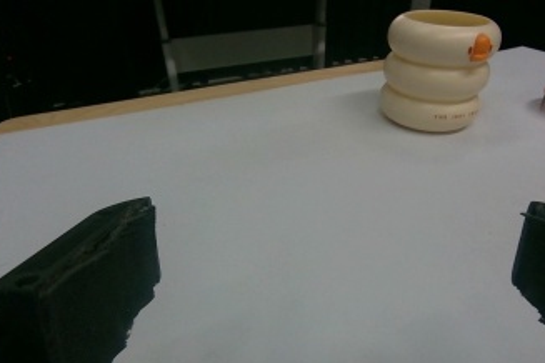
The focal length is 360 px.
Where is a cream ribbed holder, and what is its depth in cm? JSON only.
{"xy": [442, 40], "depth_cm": 31.1}
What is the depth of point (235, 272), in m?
0.217
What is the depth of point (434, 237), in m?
0.243
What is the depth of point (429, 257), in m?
0.229
